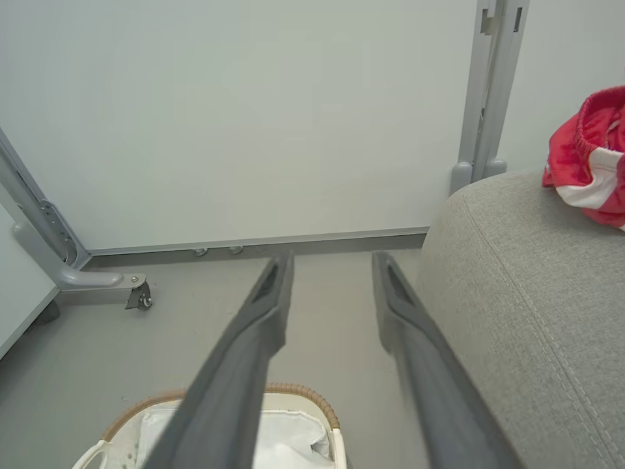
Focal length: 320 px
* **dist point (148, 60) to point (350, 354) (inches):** 25
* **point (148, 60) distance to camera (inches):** 21
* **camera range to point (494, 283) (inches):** 11
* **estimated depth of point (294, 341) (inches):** 24
